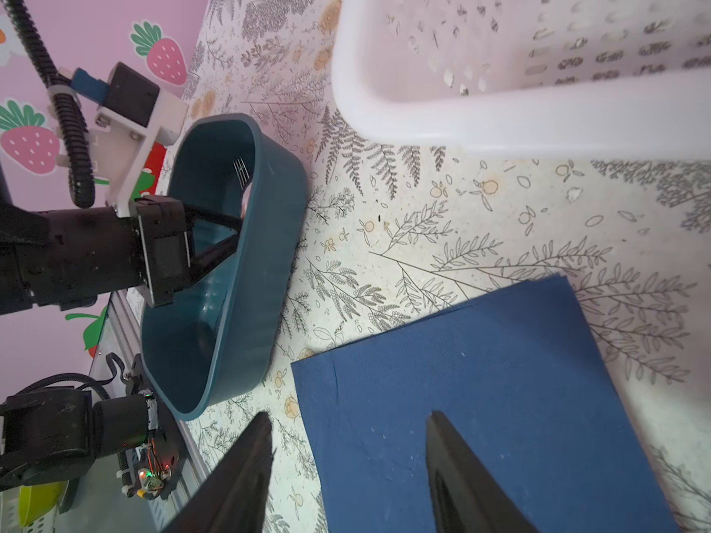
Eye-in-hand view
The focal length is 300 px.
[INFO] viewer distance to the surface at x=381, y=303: 21.9cm.
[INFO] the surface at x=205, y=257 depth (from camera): 25.7cm.
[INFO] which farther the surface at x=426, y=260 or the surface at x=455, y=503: The surface at x=426, y=260.
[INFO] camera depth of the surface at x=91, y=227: 19.2cm.
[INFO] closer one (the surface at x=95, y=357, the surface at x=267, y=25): The surface at x=267, y=25.
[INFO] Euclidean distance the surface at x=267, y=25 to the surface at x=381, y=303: 34.9cm.
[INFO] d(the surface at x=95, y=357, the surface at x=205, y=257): 57.9cm.
